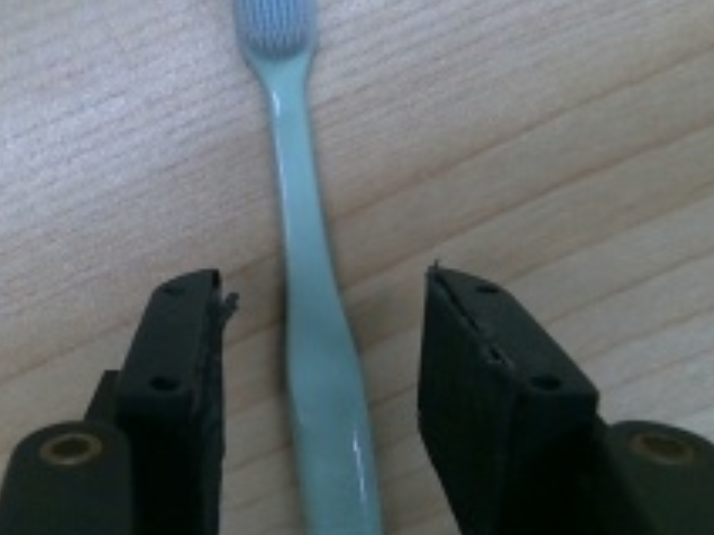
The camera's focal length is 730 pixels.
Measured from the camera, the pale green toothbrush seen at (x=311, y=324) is 12.0 cm away.
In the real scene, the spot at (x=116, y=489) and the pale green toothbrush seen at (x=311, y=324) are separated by 6.1 cm, point to point.
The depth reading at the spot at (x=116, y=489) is 6.2 cm.
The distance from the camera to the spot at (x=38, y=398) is 12.0 cm.
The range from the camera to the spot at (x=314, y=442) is 12.2 cm.
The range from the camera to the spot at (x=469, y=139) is 12.2 cm.
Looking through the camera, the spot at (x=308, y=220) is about 11.9 cm away.
